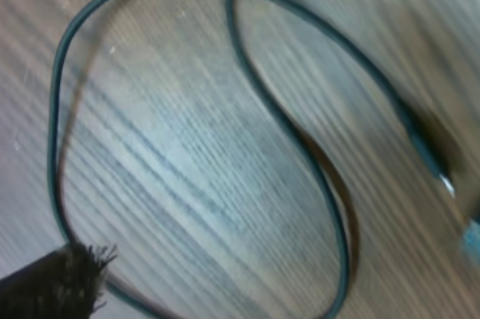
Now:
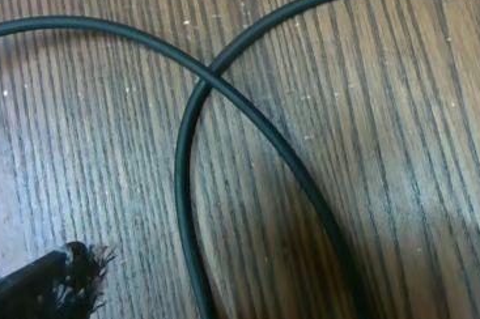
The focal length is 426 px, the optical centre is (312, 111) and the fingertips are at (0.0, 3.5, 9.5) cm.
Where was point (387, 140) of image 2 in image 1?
out of view
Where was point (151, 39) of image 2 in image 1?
out of view
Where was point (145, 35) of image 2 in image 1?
out of view
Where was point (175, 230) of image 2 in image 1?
[254, 93]
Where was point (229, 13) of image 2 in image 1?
out of view
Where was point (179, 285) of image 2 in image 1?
[272, 127]
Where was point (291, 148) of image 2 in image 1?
[304, 8]
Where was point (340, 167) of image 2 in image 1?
[346, 6]
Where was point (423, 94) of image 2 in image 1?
out of view
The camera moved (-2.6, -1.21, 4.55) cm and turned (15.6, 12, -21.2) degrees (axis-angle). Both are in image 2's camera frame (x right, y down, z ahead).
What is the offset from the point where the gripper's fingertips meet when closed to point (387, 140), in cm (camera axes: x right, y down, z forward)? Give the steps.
In image 1: out of view, so can't triangulate
Depth by eye ≈ 13.6 cm
Right of the camera = (x - centre x) · depth / focal length = (387 - 312) · 13.6 / 426 = 2.4 cm
Down from the camera = (y - centre y) · depth / focal length = (140 - 111) · 13.6 / 426 = 0.9 cm
Offset = (right, down, depth) - fingertips = (2.4, 0.9, 13.6) - (0.0, 3.5, 9.5) = (2.4, -2.6, 4.1) cm
Between the fingers? no
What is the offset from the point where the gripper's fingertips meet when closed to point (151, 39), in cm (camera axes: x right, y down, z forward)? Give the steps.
In image 1: out of view, so can't triangulate
Depth by eye ≈ 13.4 cm
Right of the camera = (x - centre x) · depth / focal length = (151 - 312) · 13.4 / 426 = -5.1 cm
Down from the camera = (y - centre y) · depth / focal length = (39 - 111) · 13.4 / 426 = -2.3 cm
Offset = (right, down, depth) - fingertips = (-5.1, -2.3, 13.4) - (0.0, 3.5, 9.5) = (-5.1, -5.8, 3.9) cm
Between the fingers? no
